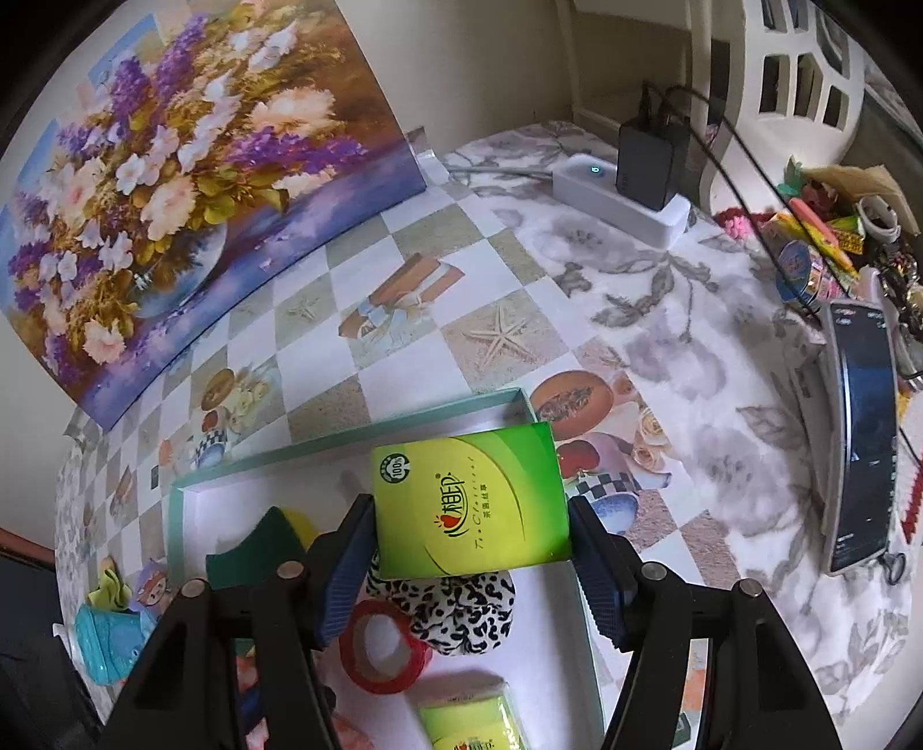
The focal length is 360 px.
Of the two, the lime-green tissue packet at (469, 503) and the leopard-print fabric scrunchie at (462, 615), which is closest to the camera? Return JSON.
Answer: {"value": "lime-green tissue packet"}
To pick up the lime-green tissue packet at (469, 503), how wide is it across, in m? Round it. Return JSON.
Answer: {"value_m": 0.06}
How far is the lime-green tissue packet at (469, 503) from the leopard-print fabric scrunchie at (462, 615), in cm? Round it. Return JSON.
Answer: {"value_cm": 8}
